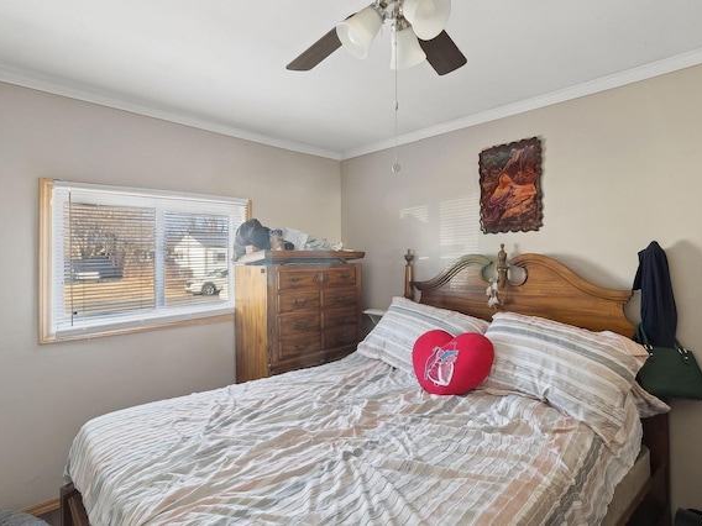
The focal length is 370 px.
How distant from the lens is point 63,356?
2.19 meters

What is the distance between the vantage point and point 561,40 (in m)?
1.75

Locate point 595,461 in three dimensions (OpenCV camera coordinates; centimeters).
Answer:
(91, 74, 138)

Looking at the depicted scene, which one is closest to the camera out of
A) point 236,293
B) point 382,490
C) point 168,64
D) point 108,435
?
point 382,490

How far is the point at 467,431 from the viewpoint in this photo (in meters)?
1.48

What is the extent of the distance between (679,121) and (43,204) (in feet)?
11.3

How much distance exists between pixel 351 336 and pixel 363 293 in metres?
0.57

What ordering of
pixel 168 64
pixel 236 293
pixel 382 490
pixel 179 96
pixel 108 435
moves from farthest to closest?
pixel 236 293
pixel 179 96
pixel 168 64
pixel 108 435
pixel 382 490

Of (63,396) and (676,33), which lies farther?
(63,396)

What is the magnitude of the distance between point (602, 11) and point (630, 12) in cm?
12

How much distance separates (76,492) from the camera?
1573mm

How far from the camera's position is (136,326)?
245 centimetres

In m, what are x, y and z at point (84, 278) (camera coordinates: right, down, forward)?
(-1.63, 0.10, 2.28)

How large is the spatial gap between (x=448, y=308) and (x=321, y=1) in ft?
6.73

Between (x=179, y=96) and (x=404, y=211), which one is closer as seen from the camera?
(x=179, y=96)

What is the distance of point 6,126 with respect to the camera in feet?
6.58

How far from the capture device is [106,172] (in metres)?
2.32

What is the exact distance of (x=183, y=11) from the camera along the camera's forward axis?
1.53m

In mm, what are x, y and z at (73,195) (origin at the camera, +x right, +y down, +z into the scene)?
(-1661, -403, 2226)

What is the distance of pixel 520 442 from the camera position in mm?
1380

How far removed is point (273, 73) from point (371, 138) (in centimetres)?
132

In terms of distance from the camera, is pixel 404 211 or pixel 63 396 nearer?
pixel 63 396

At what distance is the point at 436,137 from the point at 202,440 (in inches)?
100
